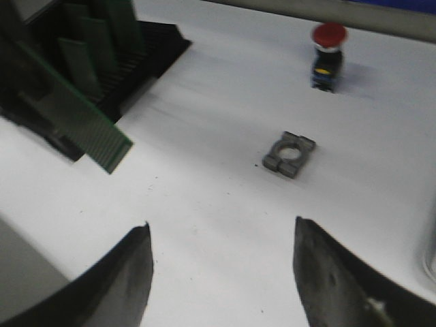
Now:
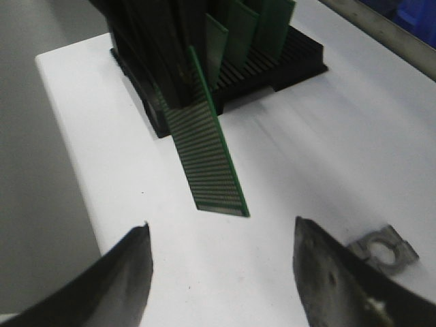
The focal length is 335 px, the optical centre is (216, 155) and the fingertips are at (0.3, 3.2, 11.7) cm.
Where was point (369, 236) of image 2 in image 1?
[274, 146]
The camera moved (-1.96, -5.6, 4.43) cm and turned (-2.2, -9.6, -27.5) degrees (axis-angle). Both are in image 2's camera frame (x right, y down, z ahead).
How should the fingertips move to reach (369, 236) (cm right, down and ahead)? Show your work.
Same point in image 1: (274, 146)
Lens distortion: small
Without the rotation = (274, 146) rotated by (2.2, 9.6, 27.5) degrees = (332, 176)
Parallax in y = 176 − 236 = -60 px
Pixels from centre = 176 − 155 = 21 px
Depth = (focal length × move down − pixels from centre × move ahead) ÷ parallax = (335 × (-5.6) − 21 × 4.43) ÷ (-60) = (-1876 − 93.03) ÷ (-60) = -1969.03 ÷ (-60) = 32.8 cm
Right of the camera ≈ 14.9 cm
Down from the camera ≈ 7.8 cm
Offset = (right, down, depth) − fingertips = (14.9, 7.8, 32.8) − (0.3, 3.2, 11.7) = (14.6, 4.6, 21.1) cm
Between the fingers? no
